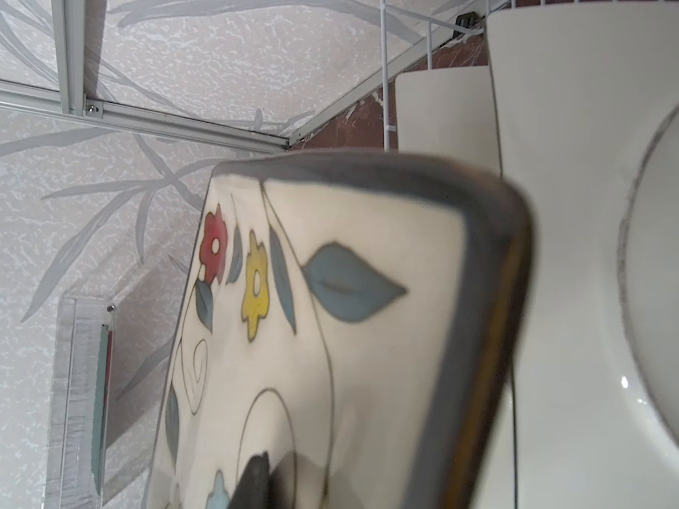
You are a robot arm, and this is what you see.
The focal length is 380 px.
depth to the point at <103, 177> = 65 centimetres
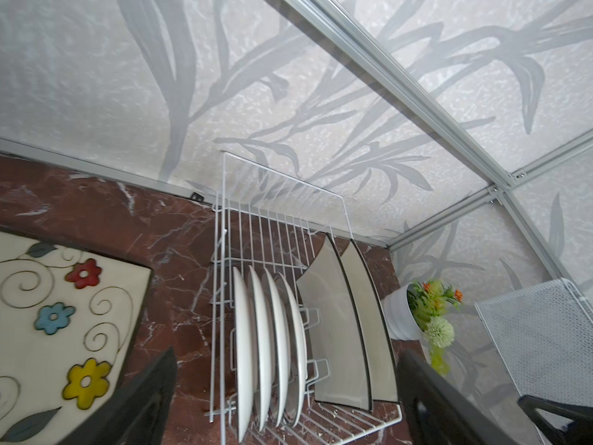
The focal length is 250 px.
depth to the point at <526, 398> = 29 centimetres
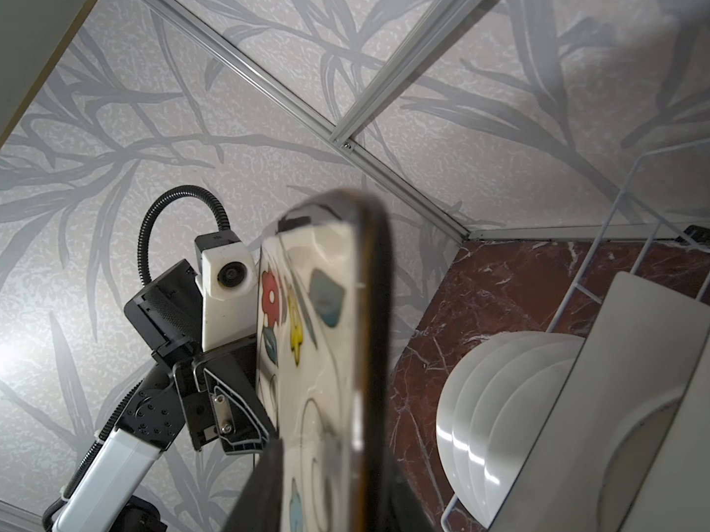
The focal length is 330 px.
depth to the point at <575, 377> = 22 centimetres
